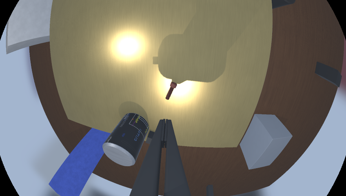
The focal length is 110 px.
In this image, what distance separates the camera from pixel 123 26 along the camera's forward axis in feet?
0.587

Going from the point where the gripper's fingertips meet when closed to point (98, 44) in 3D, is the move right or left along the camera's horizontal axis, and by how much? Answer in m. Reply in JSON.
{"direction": "left", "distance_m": 0.160}

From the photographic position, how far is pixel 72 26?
17.6 centimetres

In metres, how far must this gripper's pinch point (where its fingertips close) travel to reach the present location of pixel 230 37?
0.185

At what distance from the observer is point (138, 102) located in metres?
0.250

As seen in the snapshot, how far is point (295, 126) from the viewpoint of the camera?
4.023 feet

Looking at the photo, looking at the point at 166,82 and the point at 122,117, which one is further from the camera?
the point at 122,117

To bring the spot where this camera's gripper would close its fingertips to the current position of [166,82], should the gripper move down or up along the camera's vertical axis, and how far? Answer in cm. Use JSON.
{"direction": "up", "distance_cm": 6.3}

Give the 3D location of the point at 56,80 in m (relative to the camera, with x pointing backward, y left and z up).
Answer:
(-0.259, 0.434, 0.066)

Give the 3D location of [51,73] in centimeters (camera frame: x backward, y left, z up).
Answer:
(-132.3, 249.7, 50.8)

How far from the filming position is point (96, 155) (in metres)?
1.190

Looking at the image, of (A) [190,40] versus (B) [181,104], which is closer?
(A) [190,40]

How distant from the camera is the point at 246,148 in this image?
1.249 metres

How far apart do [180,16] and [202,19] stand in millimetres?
38

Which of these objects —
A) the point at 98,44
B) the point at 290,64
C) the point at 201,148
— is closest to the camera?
the point at 98,44

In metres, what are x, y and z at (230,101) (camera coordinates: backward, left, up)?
(-0.224, -0.124, -0.007)

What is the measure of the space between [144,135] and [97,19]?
28.9 cm

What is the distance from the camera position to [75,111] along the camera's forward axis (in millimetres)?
306

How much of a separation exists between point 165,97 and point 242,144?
1.710 metres

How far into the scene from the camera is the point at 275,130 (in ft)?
2.906

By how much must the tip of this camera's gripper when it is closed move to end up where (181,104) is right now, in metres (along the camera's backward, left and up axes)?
(-0.092, -0.027, 0.019)

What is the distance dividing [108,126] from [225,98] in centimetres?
33.4

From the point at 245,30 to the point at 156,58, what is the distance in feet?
0.596

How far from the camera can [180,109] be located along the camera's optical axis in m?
0.246

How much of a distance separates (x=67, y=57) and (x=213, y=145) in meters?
0.501

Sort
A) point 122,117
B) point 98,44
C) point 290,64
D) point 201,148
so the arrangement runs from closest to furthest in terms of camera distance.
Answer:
point 98,44 < point 122,117 < point 290,64 < point 201,148

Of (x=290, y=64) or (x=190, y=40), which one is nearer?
(x=190, y=40)
